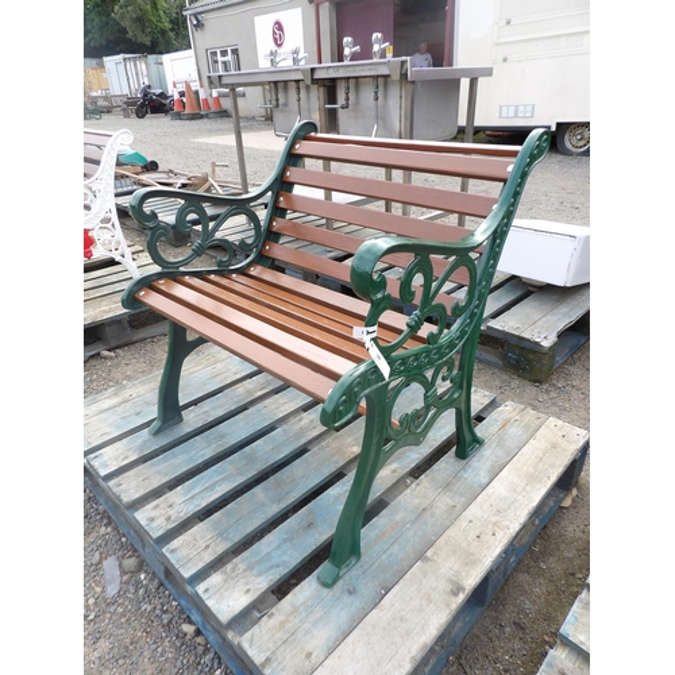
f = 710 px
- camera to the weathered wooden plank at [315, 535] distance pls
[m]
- 1.723 m
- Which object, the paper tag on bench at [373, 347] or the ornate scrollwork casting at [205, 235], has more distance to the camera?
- The ornate scrollwork casting
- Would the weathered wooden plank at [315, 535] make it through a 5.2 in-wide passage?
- Yes
